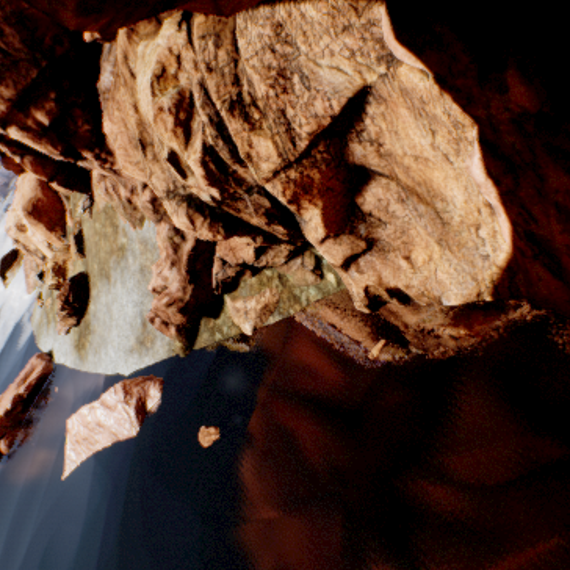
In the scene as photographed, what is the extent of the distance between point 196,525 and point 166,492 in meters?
1.20

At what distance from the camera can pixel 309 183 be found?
5.83 metres

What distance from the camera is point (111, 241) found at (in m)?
13.2

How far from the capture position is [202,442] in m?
8.53

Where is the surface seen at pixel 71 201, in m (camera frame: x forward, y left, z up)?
(16.46, 7.02, 2.75)

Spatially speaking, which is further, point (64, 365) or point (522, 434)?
point (64, 365)

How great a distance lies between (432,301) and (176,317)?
5.05 m

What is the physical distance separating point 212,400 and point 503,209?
19.8ft

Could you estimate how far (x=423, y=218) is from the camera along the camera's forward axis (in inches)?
232

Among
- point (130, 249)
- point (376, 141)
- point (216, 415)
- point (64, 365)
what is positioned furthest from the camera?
point (64, 365)

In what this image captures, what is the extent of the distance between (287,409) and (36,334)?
1719cm

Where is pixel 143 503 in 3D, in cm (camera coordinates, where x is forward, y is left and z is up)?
(903, 256, -395)

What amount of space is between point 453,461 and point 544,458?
912 mm

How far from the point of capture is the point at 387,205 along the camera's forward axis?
602 centimetres

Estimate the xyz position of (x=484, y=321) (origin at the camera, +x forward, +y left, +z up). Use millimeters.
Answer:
(5681, -2263, -418)

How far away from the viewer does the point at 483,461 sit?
16.2 feet

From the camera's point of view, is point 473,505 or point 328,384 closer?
point 473,505

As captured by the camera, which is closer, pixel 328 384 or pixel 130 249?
pixel 328 384

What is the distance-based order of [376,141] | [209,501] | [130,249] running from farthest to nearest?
[130,249] → [209,501] → [376,141]

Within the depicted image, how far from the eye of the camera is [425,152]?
520 cm

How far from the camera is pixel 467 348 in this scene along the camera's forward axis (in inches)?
224

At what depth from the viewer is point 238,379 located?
870cm

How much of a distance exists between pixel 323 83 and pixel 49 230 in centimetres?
1453
